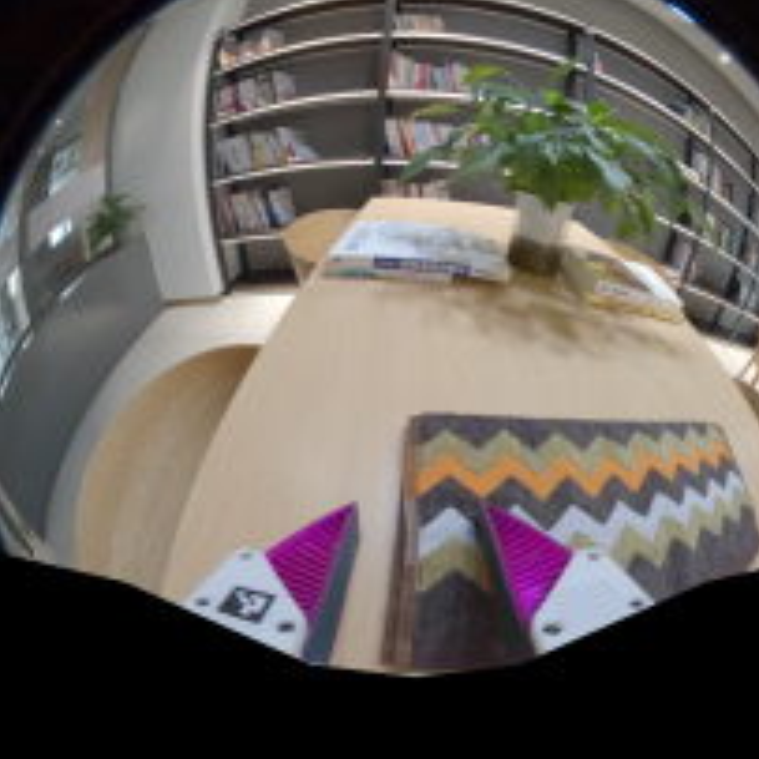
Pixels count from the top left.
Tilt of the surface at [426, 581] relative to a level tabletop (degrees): 1
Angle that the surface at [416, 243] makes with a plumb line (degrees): 89
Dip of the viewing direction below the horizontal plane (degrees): 42
